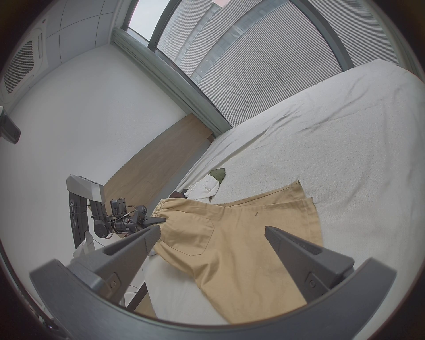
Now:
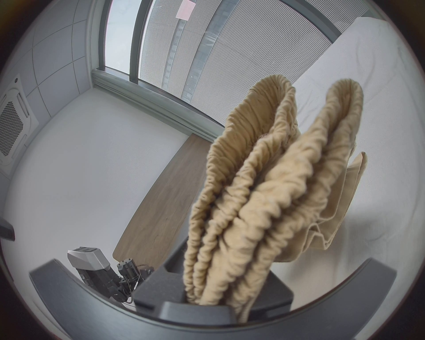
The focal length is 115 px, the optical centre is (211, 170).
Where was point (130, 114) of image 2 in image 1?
[138, 78]
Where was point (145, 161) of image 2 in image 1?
[141, 125]
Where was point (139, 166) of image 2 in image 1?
[134, 128]
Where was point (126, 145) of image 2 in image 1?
[126, 106]
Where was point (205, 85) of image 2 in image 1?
[216, 73]
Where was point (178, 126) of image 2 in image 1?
[180, 102]
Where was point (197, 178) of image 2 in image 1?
[184, 153]
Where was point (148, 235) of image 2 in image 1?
[126, 192]
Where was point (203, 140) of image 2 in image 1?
[199, 122]
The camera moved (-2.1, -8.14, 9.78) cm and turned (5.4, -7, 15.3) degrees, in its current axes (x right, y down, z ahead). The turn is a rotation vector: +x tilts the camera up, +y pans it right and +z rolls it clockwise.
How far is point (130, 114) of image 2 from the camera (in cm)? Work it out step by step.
Same point in image 1: (138, 78)
Lens distortion: too large to triangulate
Depth ≈ 119.1 cm
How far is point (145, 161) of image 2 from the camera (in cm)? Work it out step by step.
Same point in image 1: (141, 125)
Lens distortion: too large to triangulate
Depth ≈ 106.0 cm
